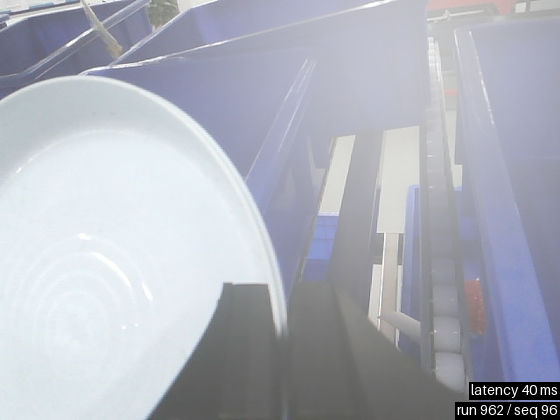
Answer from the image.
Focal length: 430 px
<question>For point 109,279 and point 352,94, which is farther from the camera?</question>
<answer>Point 352,94 is the more distant one.</answer>
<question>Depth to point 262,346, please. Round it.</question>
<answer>Estimated at 3 inches.</answer>
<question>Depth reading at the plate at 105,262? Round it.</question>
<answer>Close to 6 inches.</answer>
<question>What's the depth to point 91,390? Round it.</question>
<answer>About 6 inches from the camera.</answer>
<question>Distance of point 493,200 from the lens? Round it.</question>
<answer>10 inches, roughly.</answer>
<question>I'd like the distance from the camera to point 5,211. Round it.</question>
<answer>Roughly 7 inches from the viewpoint.</answer>
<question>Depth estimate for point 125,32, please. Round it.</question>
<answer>The depth is 38 inches.</answer>
